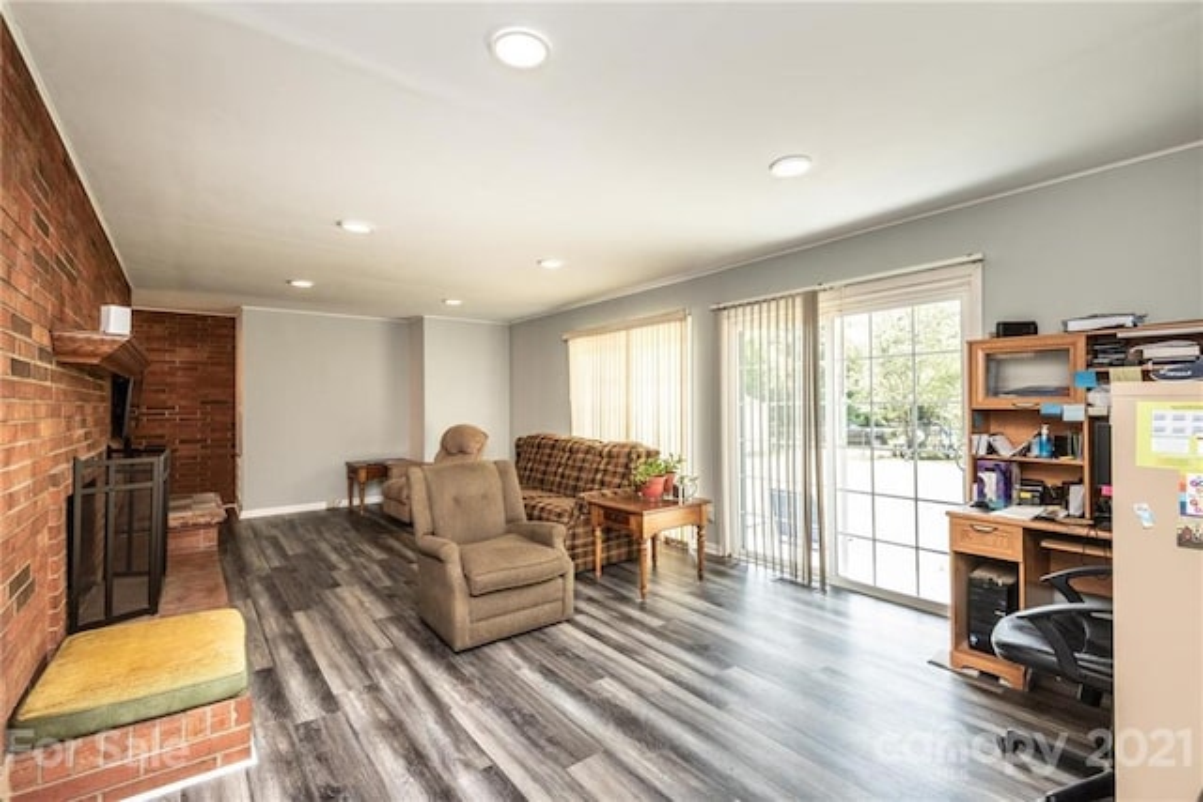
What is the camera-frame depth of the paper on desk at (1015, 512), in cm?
259.0
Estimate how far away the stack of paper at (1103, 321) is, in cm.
245.5
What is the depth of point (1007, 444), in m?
2.826
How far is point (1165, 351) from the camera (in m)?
2.230
